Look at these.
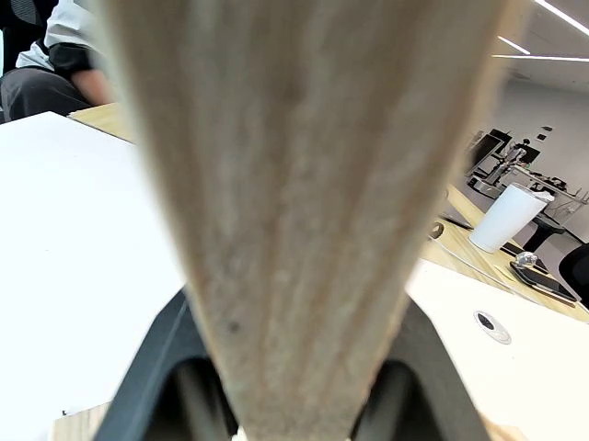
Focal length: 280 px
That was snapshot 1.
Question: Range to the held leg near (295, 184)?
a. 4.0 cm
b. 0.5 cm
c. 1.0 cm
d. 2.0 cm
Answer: a

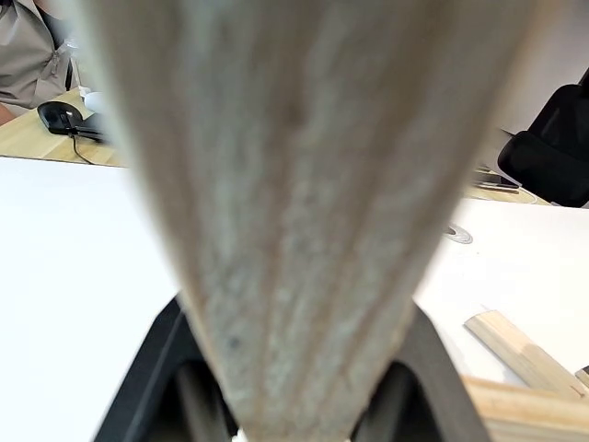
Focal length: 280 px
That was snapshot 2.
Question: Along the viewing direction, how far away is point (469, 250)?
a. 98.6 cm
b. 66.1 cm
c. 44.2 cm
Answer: c

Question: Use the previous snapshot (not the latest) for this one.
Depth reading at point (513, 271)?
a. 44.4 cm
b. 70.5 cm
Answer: b

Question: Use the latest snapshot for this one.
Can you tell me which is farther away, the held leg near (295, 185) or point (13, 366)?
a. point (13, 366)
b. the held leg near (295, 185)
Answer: a

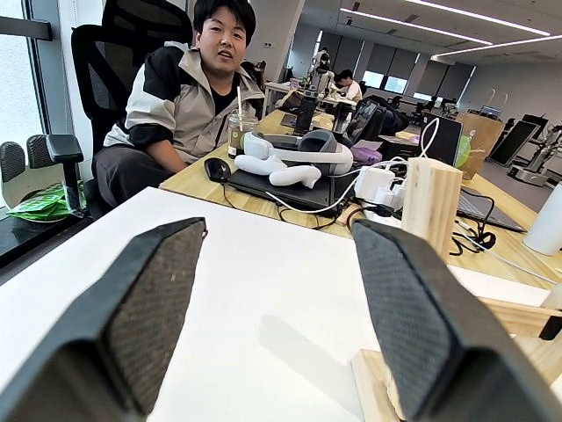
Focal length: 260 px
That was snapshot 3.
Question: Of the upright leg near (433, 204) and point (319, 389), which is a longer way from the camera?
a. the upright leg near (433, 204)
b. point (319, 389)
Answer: b

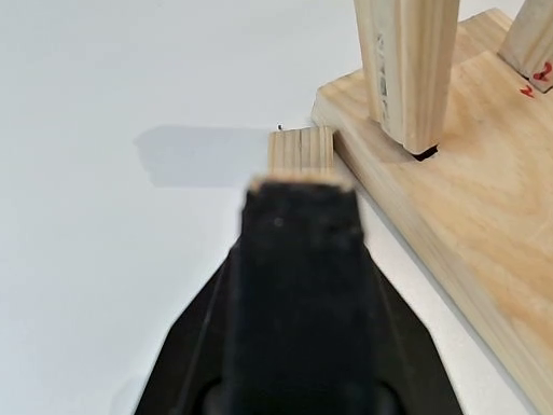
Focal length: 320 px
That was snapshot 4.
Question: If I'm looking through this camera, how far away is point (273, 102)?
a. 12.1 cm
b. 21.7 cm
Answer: b

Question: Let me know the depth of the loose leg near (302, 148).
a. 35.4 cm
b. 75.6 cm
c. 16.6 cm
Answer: c

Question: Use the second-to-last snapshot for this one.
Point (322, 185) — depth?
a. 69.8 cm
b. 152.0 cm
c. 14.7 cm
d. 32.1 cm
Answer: a

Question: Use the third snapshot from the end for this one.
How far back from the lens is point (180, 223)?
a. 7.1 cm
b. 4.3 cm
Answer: b

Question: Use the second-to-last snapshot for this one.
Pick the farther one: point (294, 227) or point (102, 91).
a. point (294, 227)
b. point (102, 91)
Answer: b

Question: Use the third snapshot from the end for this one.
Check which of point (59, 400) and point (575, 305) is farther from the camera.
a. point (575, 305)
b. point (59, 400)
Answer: a

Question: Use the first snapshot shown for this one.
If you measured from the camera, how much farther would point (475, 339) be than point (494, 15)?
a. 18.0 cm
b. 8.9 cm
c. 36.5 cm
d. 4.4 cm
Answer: c

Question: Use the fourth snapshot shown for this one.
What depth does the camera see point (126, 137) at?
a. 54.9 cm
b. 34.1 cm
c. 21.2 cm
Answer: c

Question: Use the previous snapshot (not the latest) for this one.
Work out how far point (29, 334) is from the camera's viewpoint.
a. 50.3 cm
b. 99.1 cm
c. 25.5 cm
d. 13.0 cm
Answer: c

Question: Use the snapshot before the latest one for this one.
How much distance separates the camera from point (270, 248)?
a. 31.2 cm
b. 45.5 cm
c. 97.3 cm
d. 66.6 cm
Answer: b

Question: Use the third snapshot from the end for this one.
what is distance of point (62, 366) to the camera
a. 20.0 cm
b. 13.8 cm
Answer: a

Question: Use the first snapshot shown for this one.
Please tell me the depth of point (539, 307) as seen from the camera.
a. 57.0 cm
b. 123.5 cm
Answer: a

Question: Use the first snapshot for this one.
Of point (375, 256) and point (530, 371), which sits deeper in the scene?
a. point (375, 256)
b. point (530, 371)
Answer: b

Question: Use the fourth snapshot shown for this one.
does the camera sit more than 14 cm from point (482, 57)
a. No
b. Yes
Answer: b

